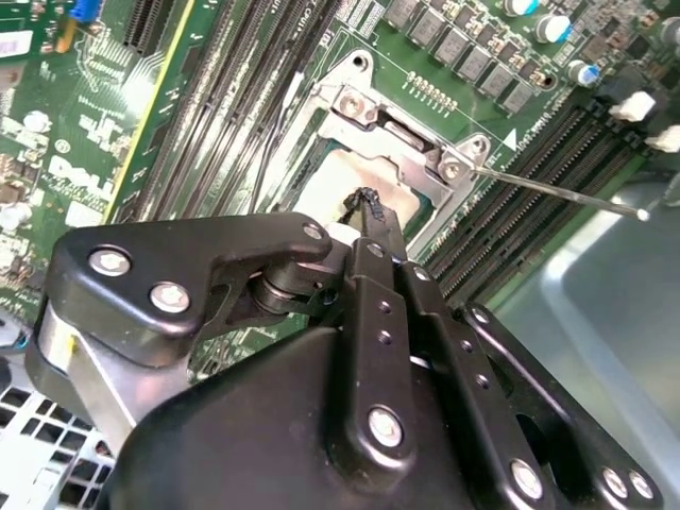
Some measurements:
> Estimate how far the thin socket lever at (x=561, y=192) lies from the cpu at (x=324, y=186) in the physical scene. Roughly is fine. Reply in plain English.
Taking depth into account, the cpu at (x=324, y=186) and the thin socket lever at (x=561, y=192) are 8cm apart.
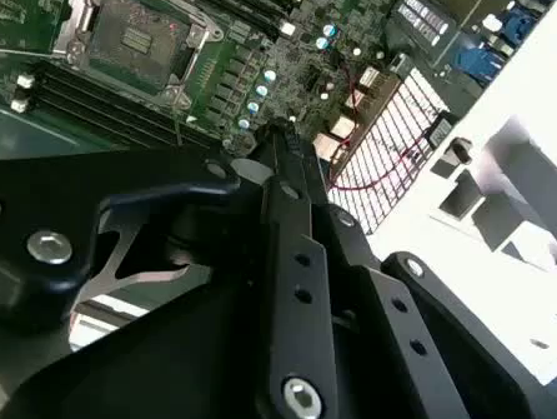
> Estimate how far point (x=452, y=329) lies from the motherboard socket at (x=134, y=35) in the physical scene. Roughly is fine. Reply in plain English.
Taking depth into account, the motherboard socket at (x=134, y=35) and point (x=452, y=329) are 29cm apart.
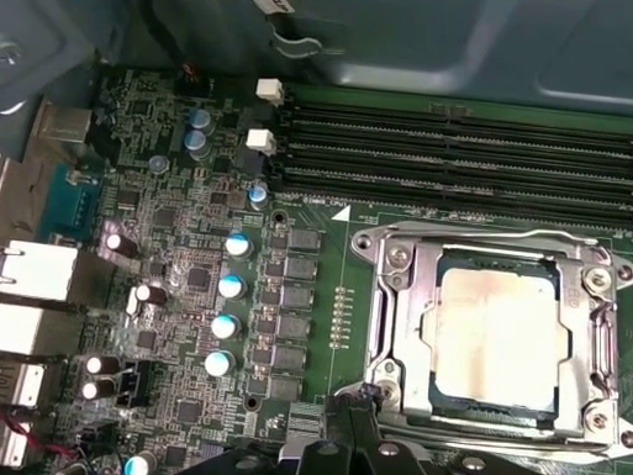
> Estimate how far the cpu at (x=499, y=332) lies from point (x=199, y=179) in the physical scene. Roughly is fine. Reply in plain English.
Taking depth into account, point (x=199, y=179) and the cpu at (x=499, y=332) are 12cm apart.
